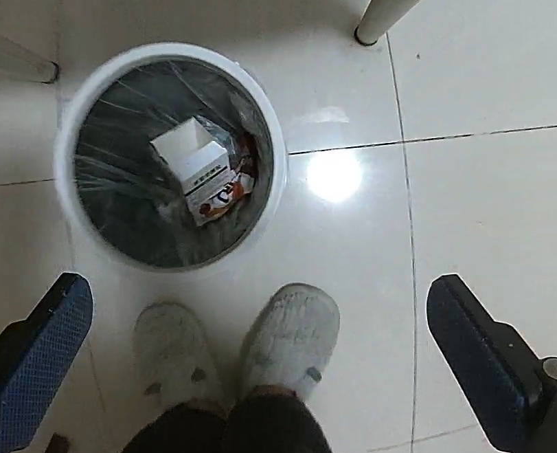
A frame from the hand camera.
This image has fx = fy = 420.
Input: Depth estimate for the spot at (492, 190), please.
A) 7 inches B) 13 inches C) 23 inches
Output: C
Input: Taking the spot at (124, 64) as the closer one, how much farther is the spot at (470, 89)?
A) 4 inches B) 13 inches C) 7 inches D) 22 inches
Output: C
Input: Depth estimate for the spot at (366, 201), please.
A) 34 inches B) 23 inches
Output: B
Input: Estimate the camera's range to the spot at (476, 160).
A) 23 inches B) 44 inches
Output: A
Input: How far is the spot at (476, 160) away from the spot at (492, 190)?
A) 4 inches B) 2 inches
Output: B
